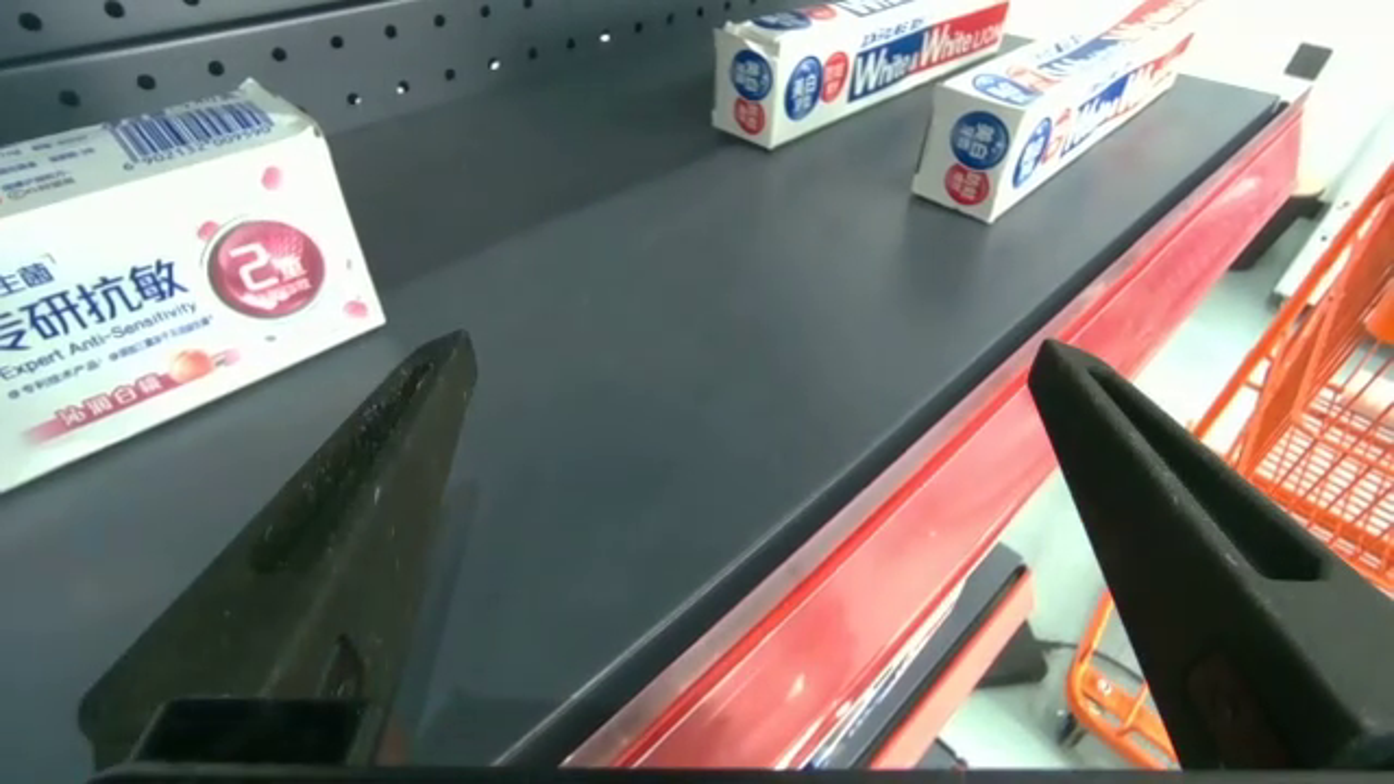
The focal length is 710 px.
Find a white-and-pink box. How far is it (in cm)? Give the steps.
Location: (151, 260)
Opposite edges: (102, 125), (195, 408)
Span in pixels = sqrt((195 - 102)^2 + (408 - 125)^2) = 298 px
Real span: about 8.1 cm
Depth = focal length * real span / span in pixels = 710 * 8.1 / 298 = 19.3 cm
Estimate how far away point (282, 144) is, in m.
0.189
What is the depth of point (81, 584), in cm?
16.5
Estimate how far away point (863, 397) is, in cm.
20.9
